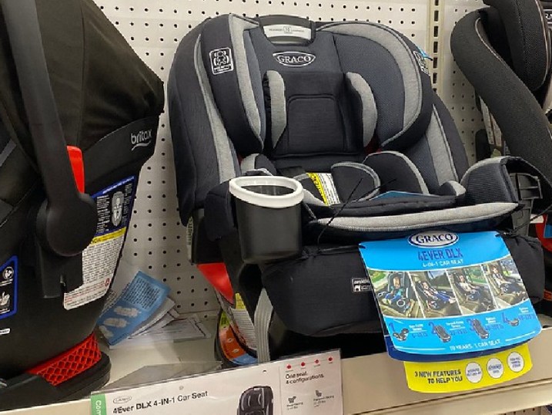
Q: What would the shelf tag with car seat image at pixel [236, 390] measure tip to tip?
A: Approx. 0.294 m
